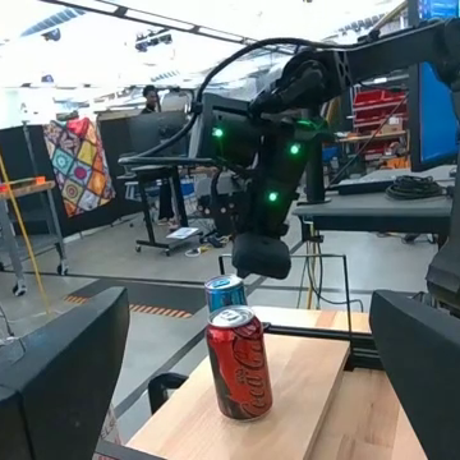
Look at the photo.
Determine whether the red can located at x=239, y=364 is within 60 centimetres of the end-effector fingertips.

Yes.

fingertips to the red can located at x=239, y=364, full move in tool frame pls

The hand-frame displacement from the fingertips to the red can located at x=239, y=364 is 18 millimetres right, 237 millimetres down and 284 millimetres forward.

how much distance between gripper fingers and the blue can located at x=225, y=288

Around 432 millimetres to the blue can located at x=225, y=288.

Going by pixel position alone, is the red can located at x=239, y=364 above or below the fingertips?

In the image, the red can located at x=239, y=364 is below the fingertips.

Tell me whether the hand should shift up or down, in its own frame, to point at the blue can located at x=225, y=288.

For pointing at the blue can located at x=225, y=288, the required vertical shift in the gripper's own frame is down.

